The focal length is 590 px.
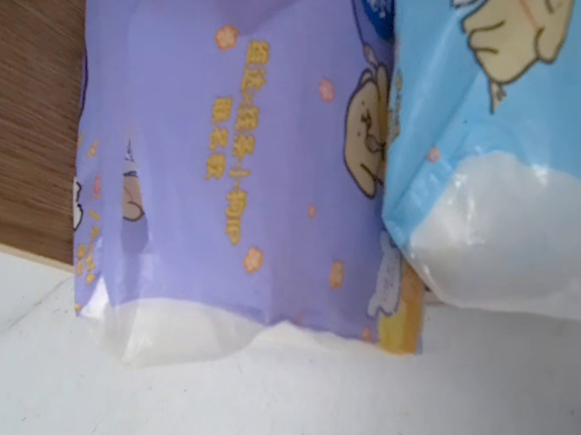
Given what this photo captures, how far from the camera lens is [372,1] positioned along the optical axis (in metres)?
0.140

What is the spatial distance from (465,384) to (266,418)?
74 mm

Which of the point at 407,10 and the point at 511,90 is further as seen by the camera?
the point at 407,10

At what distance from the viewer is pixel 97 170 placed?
0.181 metres

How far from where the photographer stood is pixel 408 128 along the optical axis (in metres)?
0.123

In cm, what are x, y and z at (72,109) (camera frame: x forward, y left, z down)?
(21.0, 7.8, -3.7)

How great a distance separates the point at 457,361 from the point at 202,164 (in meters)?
0.091

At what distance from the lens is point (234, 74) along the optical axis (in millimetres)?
143

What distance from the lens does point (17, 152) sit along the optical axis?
0.647 ft

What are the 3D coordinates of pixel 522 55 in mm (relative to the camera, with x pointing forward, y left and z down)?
(102, -41, -27)

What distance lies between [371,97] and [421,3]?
0.085ft

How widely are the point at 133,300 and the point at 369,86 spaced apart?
0.263 ft

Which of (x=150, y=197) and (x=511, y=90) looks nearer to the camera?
(x=511, y=90)

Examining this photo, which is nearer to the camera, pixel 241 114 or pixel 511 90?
pixel 511 90

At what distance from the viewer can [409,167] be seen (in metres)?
0.125

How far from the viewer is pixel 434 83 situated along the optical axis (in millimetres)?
117

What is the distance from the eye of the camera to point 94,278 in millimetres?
172

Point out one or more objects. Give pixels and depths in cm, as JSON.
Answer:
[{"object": "purple tissue box", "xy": [245, 103], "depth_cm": 14.2}]
